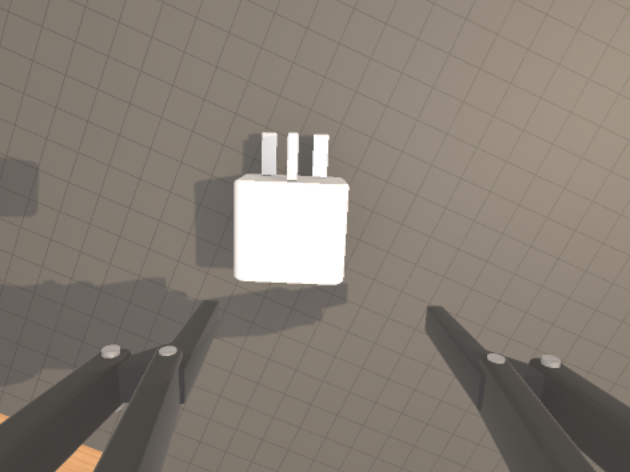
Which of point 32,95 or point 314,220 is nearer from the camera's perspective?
point 314,220

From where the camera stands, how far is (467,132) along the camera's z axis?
185mm

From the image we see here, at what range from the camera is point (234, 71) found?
0.587 ft

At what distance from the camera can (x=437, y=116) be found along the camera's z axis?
7.23 inches

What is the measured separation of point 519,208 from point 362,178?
74 millimetres

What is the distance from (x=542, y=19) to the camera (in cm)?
17.5

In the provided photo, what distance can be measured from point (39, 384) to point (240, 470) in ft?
0.37

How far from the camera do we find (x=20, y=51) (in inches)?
6.95

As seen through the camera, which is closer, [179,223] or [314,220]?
[314,220]

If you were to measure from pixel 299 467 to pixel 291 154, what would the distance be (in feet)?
0.55

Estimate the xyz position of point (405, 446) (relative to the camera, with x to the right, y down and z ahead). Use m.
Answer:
(0.047, 0.110, 0.221)

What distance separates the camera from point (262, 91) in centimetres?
18.1

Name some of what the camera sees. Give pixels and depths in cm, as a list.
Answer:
- plug (291,219): 15.9 cm

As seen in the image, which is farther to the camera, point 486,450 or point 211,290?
point 486,450

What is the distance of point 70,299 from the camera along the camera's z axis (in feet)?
0.66

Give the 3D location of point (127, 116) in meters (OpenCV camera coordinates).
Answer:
(-0.083, -0.053, 0.183)

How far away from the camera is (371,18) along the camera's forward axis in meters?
0.17

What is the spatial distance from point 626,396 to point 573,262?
7.9 cm
